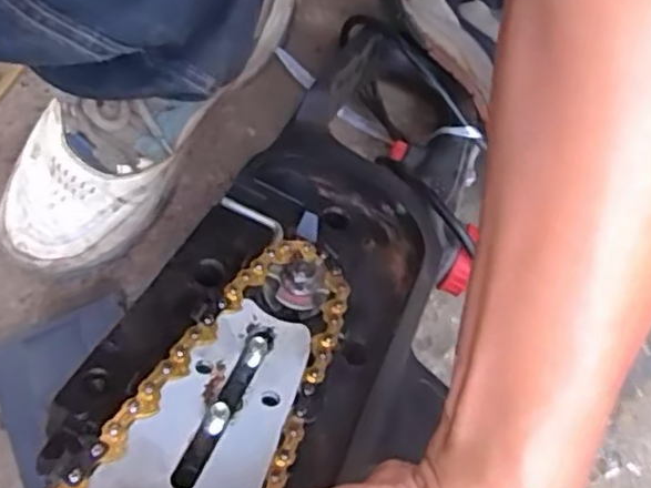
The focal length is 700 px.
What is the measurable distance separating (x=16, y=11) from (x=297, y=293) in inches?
6.22

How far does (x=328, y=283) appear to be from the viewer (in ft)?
1.053

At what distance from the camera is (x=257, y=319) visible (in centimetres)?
29.7

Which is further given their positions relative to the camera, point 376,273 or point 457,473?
point 376,273

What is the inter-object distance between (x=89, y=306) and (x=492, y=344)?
379 millimetres

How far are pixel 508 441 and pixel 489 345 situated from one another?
0.027 metres

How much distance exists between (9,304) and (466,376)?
0.431m

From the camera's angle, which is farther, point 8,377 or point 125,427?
point 8,377

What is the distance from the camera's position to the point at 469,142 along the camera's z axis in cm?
46.2

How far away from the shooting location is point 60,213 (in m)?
0.487

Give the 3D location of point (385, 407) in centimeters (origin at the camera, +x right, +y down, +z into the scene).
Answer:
(2.8, 7.1, 32.1)

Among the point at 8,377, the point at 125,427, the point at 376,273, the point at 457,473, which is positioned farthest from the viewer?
the point at 8,377

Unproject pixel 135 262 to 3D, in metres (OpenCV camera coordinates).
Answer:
(-0.140, 0.011, 0.539)

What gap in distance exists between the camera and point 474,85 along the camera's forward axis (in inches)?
19.20

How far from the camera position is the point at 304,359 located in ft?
0.951

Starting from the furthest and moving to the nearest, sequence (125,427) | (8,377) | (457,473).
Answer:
(8,377), (125,427), (457,473)

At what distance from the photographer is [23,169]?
50.0 cm

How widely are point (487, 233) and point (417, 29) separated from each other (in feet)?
1.041

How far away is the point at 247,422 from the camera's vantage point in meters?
0.266

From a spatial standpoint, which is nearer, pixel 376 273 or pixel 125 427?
pixel 125 427

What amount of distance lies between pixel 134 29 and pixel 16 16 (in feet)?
0.189

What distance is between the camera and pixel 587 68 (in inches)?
7.43

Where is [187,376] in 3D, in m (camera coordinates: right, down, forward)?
(-0.050, 0.048, 0.270)
